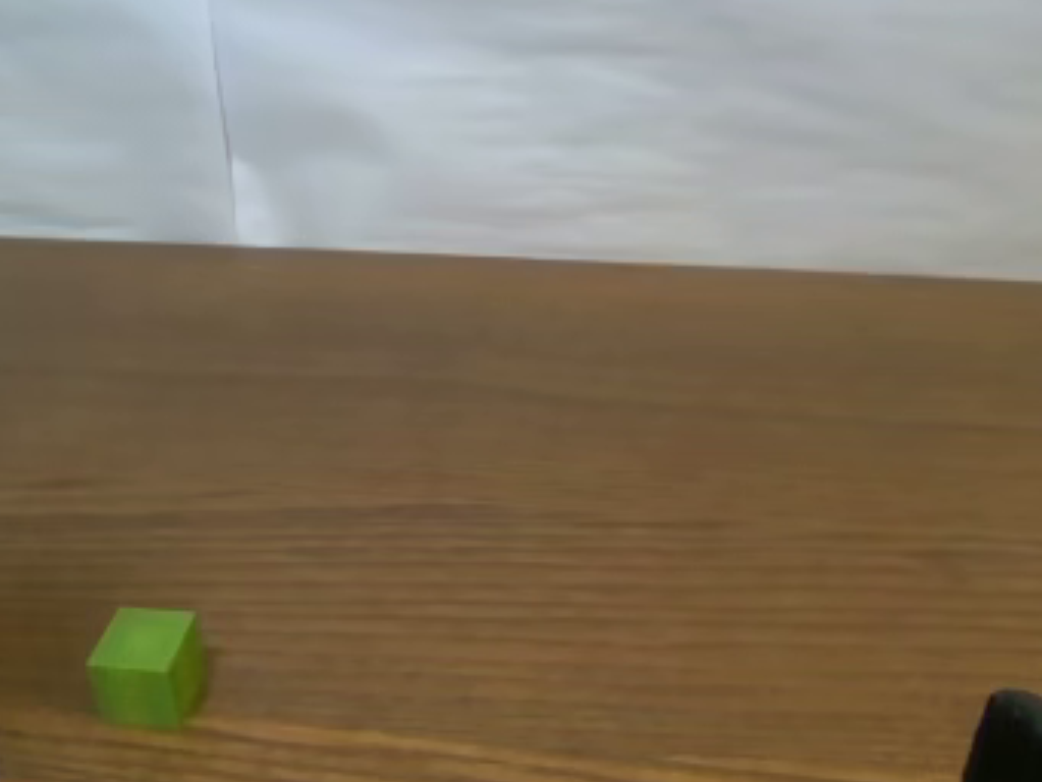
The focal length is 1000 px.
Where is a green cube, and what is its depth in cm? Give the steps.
Position in the image: (145, 667)
Endpoints: (87, 668), (206, 668)
Apparent size = 206 − 87 = 119 px
True size ≈ 3.7 cm
Depth = focal length × true size ÷ apparent size = 1000 × 3.7 ÷ 119 = 31.1 cm
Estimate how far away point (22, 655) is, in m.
0.34
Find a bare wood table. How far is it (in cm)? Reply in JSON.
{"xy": [786, 548], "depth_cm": 39.5}
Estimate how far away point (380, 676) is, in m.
0.34
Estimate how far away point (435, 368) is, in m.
0.52
